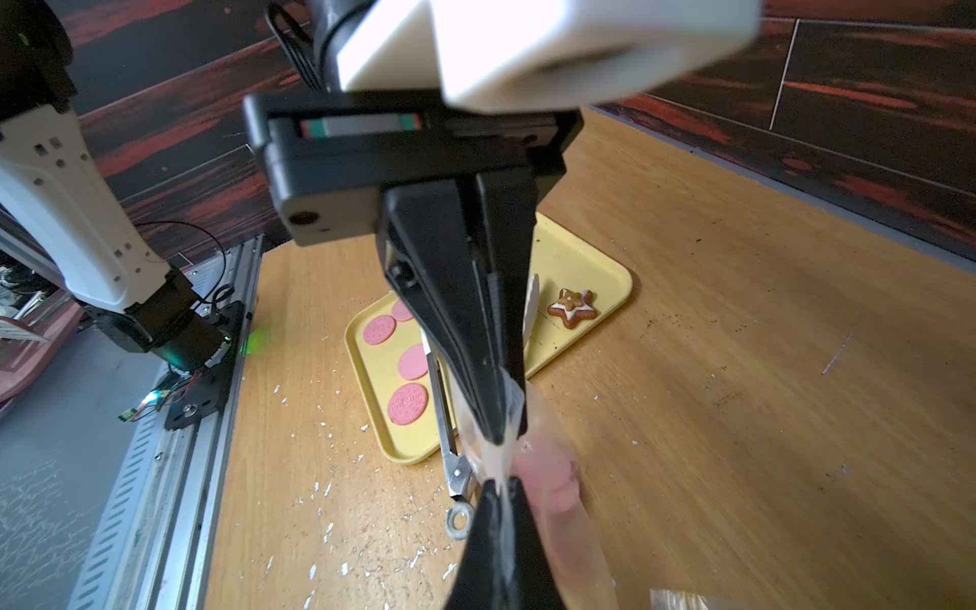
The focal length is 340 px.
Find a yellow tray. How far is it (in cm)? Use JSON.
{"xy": [571, 265], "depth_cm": 42.3}
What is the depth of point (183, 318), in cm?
43.1
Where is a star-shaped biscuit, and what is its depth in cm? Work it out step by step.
Location: (571, 308)
Opposite edges: (562, 322), (589, 291)
Size in pixels = √((589 − 562)² + (322 − 291)²) = 41 px
True size ≈ 4.6 cm
Depth = focal length × true size / size in pixels = 340 × 4.6 / 41 = 38.1 cm
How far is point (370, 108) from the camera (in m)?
0.10
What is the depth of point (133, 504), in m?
0.36
